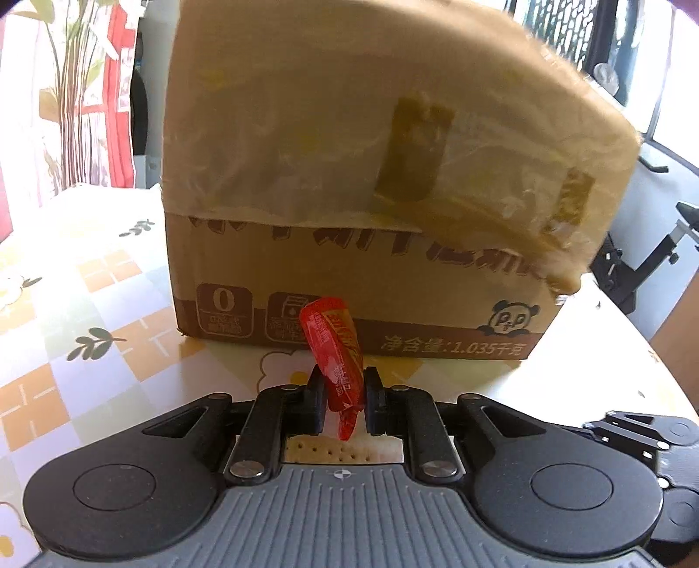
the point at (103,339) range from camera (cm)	18.8
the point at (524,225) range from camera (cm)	16.9
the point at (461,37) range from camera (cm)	10.2
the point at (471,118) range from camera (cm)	13.0
